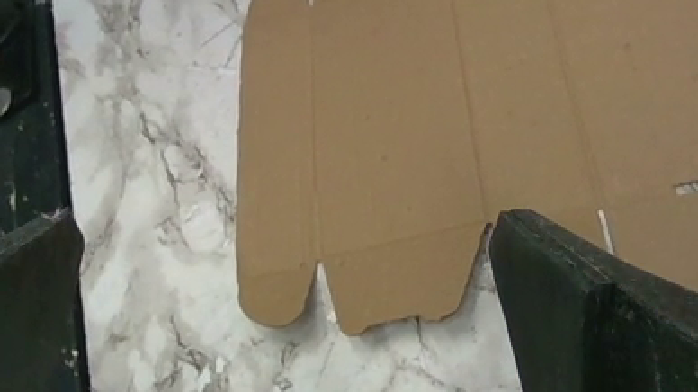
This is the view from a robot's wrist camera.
1. How far would my fingertips travel in a straight line to get to the cardboard at (x=634, y=51)?
a: 5 cm
b: 25 cm
c: 15 cm
d: 9 cm
b
